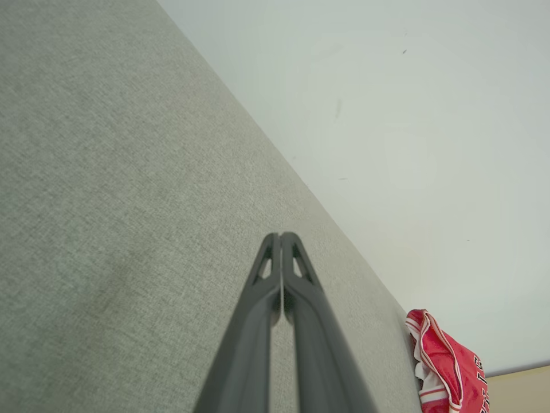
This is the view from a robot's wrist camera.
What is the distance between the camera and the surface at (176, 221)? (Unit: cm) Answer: ~16.9 centimetres.
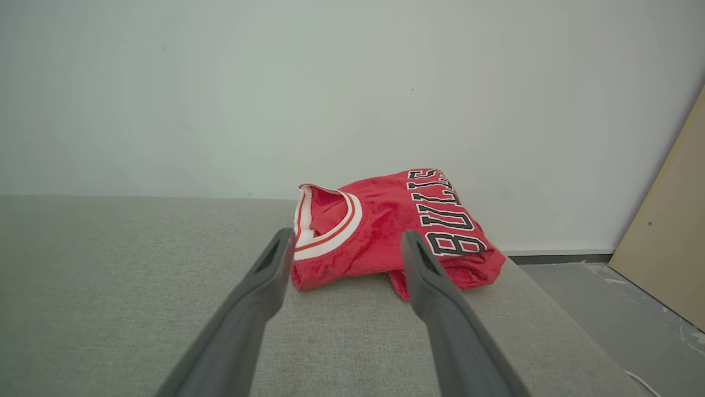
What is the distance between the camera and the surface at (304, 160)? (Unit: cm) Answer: ~70.3 centimetres.
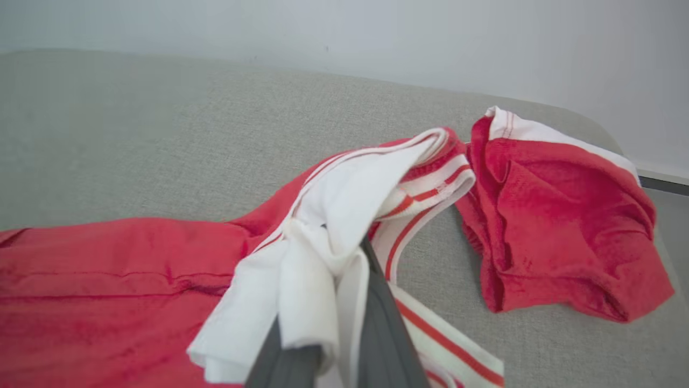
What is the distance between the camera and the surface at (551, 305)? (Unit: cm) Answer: ~20.2 centimetres.
